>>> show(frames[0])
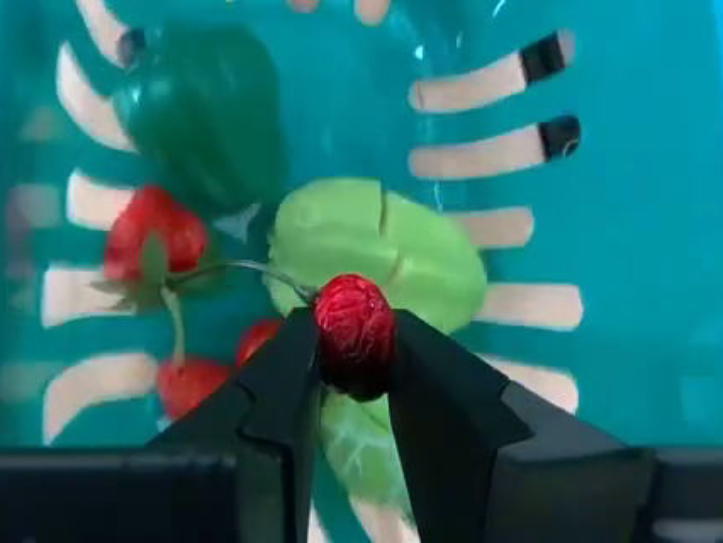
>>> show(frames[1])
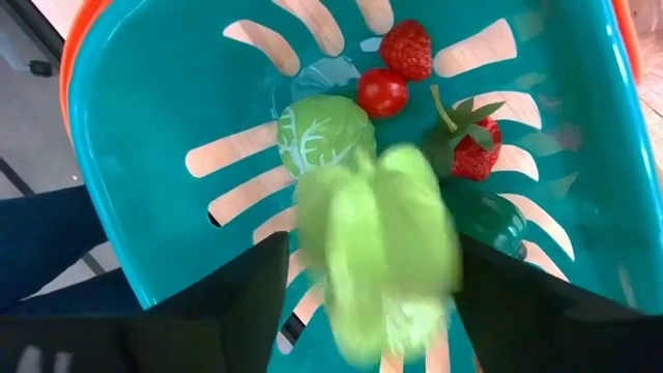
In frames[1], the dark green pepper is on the right.
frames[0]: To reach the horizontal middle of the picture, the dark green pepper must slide right.
